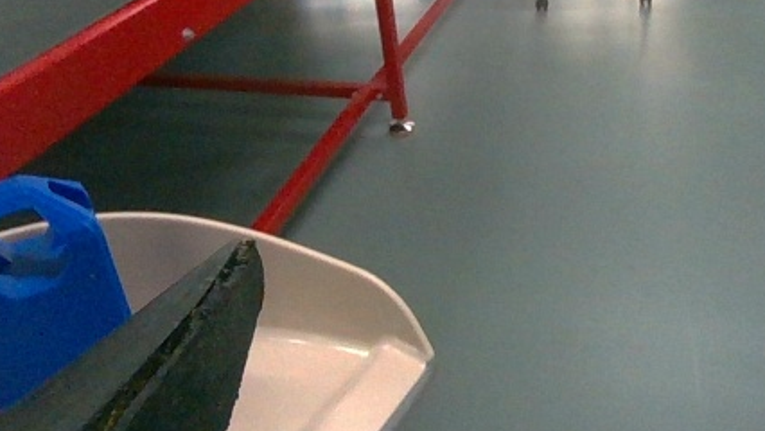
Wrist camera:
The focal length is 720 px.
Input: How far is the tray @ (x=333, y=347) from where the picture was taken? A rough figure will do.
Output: 0.28 metres
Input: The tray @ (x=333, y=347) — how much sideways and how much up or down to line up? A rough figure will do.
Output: left by 0.07 metres; down by 0.15 metres
